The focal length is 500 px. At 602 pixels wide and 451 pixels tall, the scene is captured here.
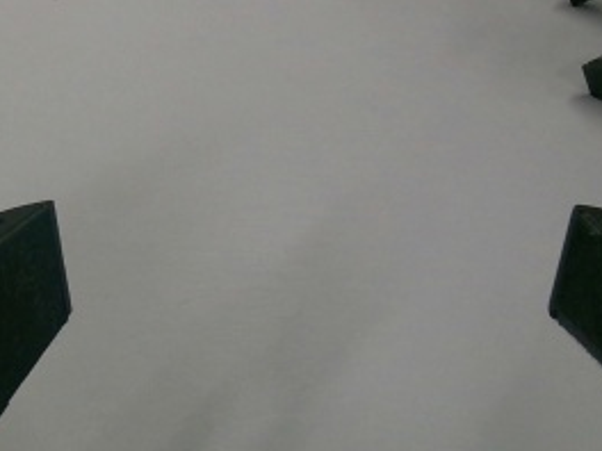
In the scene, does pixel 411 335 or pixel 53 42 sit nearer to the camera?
pixel 411 335

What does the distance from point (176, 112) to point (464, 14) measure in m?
0.18

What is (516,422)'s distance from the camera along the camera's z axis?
0.574 ft

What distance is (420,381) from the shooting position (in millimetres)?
179

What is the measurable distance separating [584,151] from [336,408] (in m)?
0.18

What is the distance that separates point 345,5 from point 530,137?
0.13 metres

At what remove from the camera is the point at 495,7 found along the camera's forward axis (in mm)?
306

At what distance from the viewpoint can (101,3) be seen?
0.28 m

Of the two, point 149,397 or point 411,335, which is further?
point 411,335

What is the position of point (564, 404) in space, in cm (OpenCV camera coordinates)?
(9.5, 6.5, 18.1)

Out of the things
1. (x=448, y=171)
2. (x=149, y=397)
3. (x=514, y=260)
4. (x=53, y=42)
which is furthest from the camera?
(x=53, y=42)

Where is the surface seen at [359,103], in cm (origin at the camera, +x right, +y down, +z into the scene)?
(2.9, -6.1, 25.1)

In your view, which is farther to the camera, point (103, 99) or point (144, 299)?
point (103, 99)

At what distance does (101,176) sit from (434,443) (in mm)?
169

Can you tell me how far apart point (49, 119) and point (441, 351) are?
0.20 metres

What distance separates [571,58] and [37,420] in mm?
316

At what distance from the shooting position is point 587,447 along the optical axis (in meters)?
0.17

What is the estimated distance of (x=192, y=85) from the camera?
24.8 cm

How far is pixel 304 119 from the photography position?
0.24m

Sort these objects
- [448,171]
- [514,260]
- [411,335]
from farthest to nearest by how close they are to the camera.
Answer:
[448,171]
[514,260]
[411,335]

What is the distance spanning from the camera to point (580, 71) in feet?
0.93

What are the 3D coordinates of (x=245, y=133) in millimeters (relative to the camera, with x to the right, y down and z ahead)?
(-27, -44, 234)

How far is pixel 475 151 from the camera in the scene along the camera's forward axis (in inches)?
9.51
